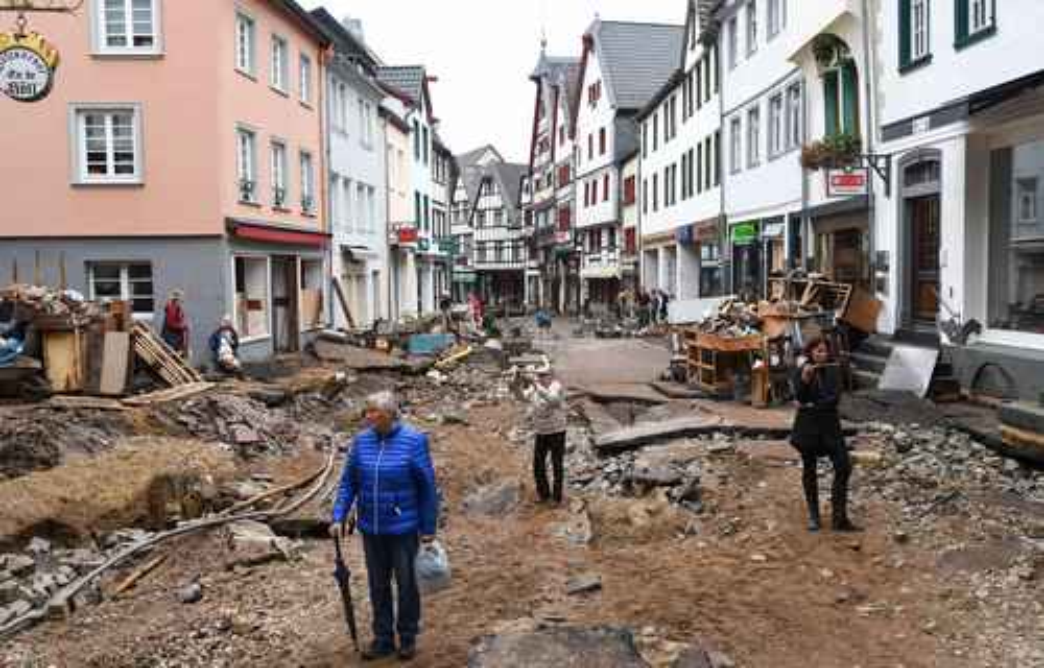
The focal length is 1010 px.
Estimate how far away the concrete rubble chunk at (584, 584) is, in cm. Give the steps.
Endpoints: (566, 585), (602, 582)
Real size ≈ 28.3 cm
Size in the image = √((602 − 566)² + (585 − 582)²) = 36 px
Distance from the camera = focal length × real size / size in the image = 1010 × 28.3 / 36 = 794.0 cm
